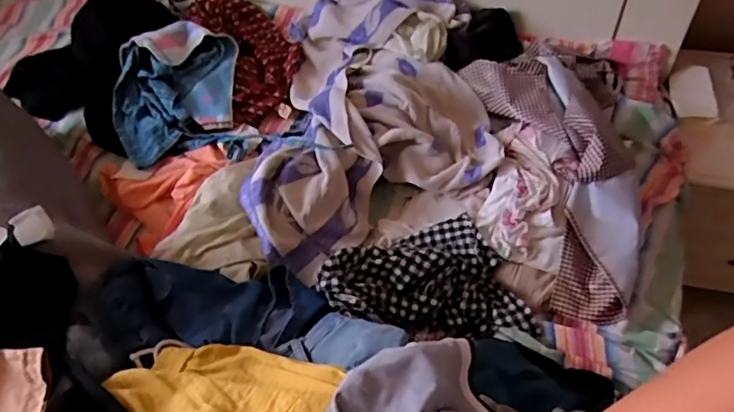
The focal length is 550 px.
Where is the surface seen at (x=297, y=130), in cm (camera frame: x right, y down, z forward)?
(-14.1, -15.3, 110.7)

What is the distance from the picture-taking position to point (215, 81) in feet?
3.779

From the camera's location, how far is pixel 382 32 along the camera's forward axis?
1.165m

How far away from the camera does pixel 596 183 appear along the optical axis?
91.7cm

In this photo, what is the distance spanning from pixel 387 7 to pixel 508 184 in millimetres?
470

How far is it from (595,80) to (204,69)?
80.8 cm

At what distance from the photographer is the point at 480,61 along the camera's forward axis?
3.620ft

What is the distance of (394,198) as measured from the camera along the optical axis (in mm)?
1010

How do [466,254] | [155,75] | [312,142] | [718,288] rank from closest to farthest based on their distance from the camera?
[466,254]
[312,142]
[155,75]
[718,288]

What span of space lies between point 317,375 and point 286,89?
0.729 metres

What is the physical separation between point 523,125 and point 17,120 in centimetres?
93.4

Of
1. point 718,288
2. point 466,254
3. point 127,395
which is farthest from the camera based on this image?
point 718,288

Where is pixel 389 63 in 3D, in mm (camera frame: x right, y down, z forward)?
(47, -291, 1119)

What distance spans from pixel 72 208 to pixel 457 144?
28.12 inches

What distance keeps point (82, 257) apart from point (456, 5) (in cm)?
87.7

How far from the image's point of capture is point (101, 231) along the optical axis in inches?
39.95

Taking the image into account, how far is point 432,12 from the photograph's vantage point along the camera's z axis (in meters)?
1.192

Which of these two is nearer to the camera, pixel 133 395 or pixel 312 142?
pixel 133 395

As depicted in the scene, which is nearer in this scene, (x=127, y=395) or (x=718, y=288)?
(x=127, y=395)

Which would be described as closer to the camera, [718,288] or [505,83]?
[505,83]

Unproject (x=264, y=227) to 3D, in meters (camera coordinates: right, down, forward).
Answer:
(-0.167, 0.035, 0.894)

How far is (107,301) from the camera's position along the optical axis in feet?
2.284

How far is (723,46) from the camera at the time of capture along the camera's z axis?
120.6 centimetres
